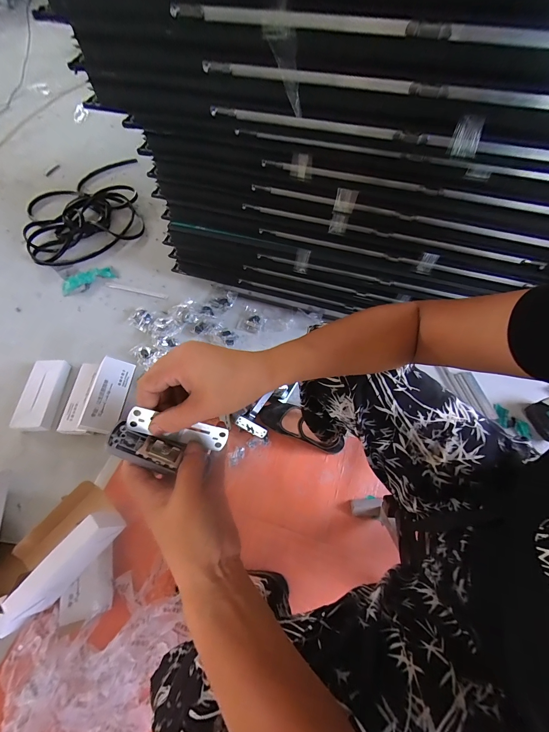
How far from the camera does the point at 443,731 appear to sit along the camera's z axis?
0.877 ft

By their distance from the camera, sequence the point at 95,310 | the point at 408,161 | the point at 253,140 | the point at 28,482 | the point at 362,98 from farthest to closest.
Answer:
the point at 95,310 > the point at 28,482 > the point at 253,140 > the point at 408,161 > the point at 362,98

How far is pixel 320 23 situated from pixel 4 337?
1254 mm

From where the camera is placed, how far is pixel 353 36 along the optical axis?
0.423m

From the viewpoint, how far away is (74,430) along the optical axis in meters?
0.845

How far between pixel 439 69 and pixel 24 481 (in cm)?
124.3

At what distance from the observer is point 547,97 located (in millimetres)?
425

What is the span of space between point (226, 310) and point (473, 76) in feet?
2.846

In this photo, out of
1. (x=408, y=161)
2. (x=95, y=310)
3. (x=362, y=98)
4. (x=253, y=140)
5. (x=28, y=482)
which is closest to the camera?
(x=362, y=98)

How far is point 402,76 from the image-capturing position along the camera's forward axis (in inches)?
17.22

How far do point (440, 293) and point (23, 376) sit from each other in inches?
53.32

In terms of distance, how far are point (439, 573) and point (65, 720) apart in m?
0.695

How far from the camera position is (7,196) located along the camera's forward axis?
1.473 meters

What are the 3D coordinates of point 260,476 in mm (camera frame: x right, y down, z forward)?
(-37, 301, 789)

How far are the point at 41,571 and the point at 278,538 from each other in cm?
50.5

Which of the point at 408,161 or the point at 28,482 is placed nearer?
the point at 408,161

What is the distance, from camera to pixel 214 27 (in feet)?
1.511

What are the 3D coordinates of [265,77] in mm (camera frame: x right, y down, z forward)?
(-15, -493, 495)

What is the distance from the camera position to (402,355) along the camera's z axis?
345 millimetres

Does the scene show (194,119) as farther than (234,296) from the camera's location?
No

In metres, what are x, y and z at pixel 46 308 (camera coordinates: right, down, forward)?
(-0.876, -0.220, 1.112)

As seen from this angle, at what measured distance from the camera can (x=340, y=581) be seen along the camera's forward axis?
686 mm

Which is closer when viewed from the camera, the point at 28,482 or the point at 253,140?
the point at 253,140
